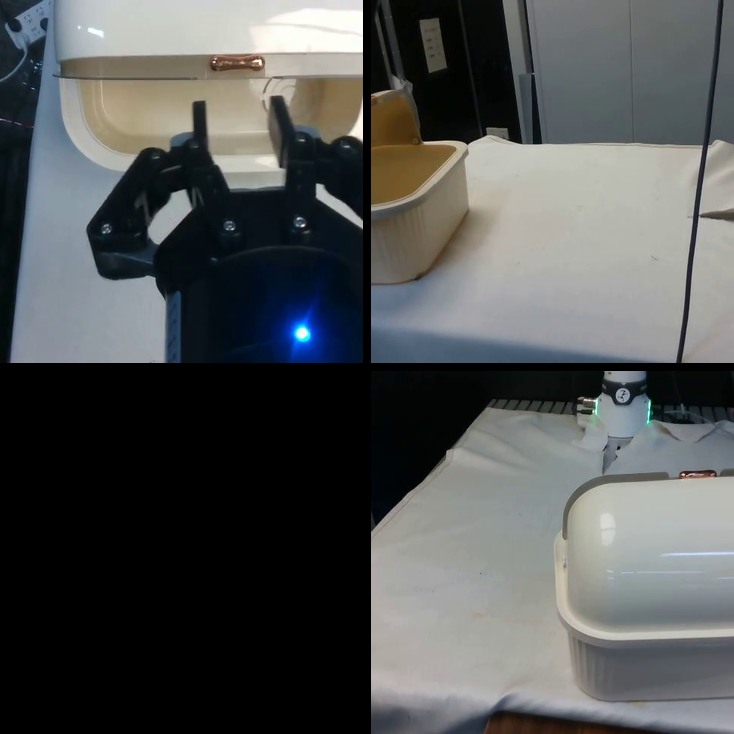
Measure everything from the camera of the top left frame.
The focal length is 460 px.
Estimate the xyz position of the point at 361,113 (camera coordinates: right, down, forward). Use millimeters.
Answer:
(194, -73, 505)

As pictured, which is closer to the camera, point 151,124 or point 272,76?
point 272,76

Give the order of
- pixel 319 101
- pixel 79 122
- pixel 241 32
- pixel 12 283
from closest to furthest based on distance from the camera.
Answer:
pixel 241 32 → pixel 79 122 → pixel 319 101 → pixel 12 283

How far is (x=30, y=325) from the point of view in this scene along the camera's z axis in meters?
0.725

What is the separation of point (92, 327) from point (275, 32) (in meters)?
0.546

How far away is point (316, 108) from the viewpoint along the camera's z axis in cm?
62.8

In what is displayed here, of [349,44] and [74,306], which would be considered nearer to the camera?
[349,44]

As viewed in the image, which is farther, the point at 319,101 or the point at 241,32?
the point at 319,101

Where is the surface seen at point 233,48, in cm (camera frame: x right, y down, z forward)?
(4.0, -10.3, 36.1)

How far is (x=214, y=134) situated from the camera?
64.4cm

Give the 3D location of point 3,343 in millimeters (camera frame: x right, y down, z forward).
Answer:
(-643, 586, 1650)

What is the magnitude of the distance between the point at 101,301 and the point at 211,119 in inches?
13.01

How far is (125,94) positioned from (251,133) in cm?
18.3

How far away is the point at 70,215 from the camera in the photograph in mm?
681

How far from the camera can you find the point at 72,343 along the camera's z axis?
731mm

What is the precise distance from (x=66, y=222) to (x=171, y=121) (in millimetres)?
219

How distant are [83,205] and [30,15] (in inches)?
36.57

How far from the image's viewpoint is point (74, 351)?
73.4 cm

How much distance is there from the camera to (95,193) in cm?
67.2

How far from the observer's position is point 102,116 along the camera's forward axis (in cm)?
63.6

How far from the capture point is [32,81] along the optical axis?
1429 mm

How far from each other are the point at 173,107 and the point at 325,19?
305 millimetres

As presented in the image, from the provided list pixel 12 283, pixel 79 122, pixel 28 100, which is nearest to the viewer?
pixel 79 122
